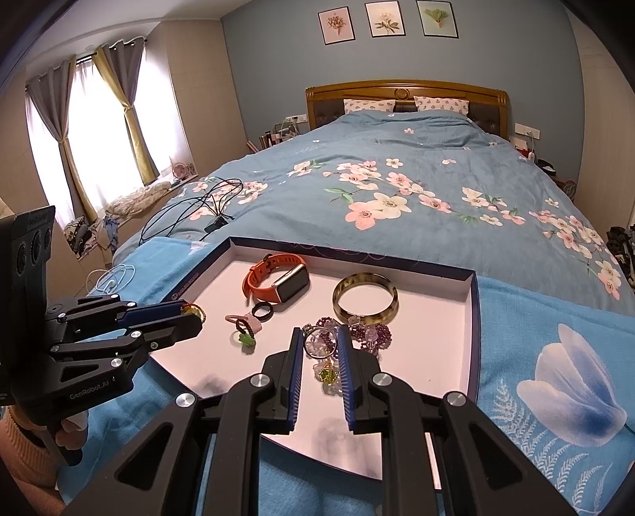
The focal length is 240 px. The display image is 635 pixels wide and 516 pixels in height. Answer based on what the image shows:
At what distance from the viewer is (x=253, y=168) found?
1.054m

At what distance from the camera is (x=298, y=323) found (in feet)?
0.731

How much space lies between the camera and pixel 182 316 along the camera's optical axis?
0.144 metres

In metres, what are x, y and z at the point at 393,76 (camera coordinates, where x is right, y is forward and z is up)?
(0.637, 1.487, 1.687)

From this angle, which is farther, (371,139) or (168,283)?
(371,139)

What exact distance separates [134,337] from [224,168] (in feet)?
4.112

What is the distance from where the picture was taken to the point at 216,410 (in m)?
0.069

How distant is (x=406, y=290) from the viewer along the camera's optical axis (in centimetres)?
23.2

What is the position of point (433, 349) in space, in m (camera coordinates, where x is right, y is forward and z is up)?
(0.094, 0.178, -0.061)

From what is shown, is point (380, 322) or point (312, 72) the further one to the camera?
point (312, 72)

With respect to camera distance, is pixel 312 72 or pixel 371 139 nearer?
pixel 371 139

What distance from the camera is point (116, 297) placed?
150 mm

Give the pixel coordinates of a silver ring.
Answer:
(316,346)

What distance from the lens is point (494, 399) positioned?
0.428 feet

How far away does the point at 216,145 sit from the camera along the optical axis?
2214 mm

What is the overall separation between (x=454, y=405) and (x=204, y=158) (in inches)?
107.46

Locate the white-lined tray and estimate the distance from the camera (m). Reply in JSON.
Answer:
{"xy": [474, 318], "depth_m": 0.166}

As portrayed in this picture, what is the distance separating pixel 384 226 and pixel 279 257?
0.241 metres

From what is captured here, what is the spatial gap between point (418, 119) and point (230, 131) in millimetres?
2027
